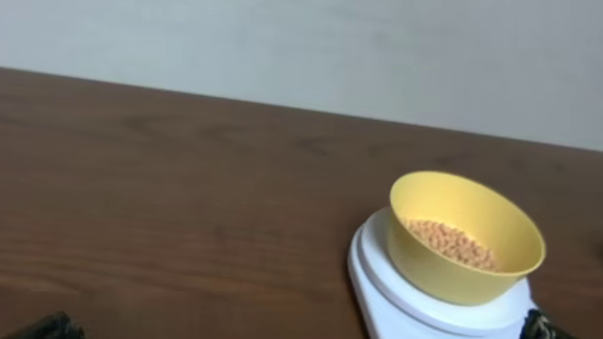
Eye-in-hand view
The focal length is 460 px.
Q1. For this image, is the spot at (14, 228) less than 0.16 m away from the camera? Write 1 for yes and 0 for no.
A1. 0

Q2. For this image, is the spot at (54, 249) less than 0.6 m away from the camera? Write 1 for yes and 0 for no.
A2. 1

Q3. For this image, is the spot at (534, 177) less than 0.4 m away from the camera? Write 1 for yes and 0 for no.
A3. 0

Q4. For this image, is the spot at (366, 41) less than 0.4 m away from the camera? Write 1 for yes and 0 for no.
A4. 0

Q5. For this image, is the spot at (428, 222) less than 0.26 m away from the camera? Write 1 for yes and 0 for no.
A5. 0

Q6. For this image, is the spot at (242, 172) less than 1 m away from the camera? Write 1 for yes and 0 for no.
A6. 1

